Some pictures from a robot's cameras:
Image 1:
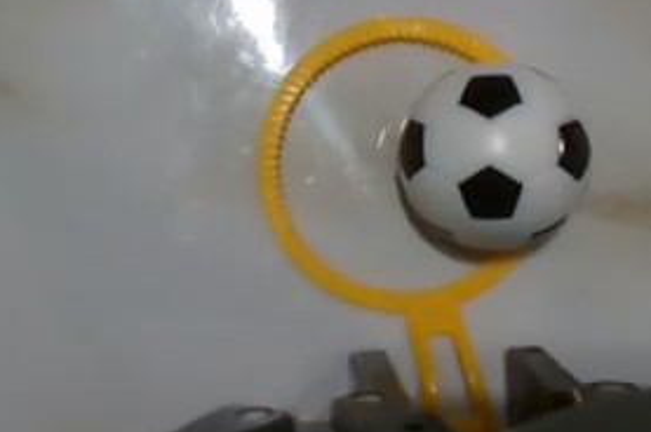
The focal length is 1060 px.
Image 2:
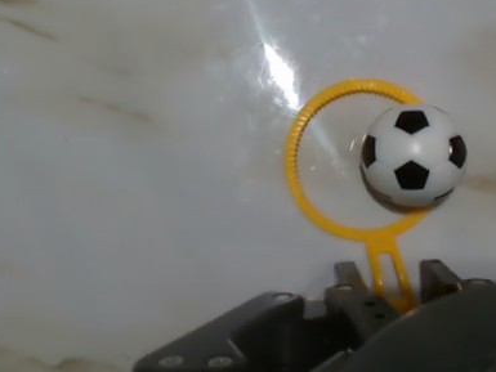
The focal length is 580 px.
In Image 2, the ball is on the right.
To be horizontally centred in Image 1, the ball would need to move left.
